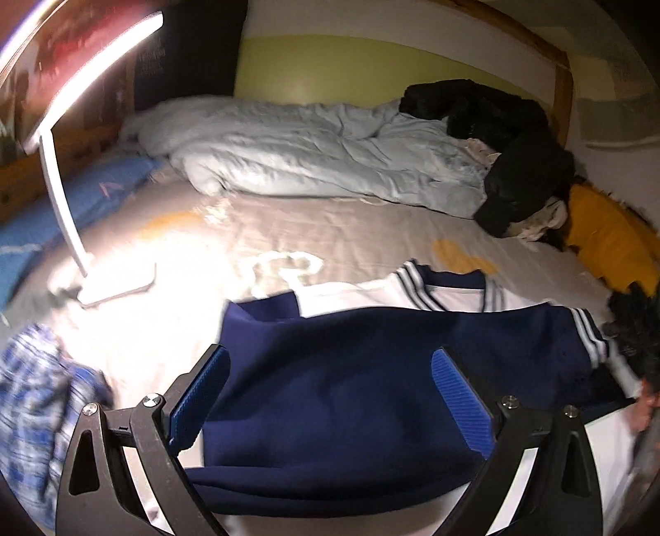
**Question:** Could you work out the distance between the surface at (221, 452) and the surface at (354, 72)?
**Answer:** Around 106.3 centimeters.

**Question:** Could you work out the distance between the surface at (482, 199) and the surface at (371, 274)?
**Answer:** Around 46.1 centimeters.

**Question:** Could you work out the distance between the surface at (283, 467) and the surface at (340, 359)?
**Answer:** Around 10.5 centimeters.

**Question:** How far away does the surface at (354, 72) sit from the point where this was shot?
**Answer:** Maybe 71.2 centimeters.

